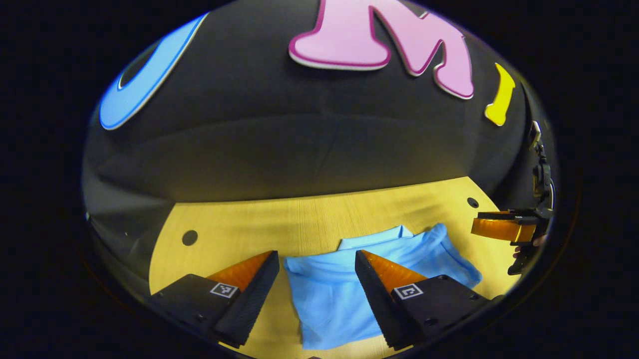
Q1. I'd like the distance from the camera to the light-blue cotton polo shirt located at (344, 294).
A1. That's 206 mm.

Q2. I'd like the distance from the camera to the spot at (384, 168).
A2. That's 328 mm.

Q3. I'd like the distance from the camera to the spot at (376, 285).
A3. That's 79 mm.

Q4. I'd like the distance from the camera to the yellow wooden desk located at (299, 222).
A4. That's 353 mm.

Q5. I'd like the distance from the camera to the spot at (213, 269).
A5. That's 234 mm.

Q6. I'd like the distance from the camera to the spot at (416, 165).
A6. That's 333 mm.

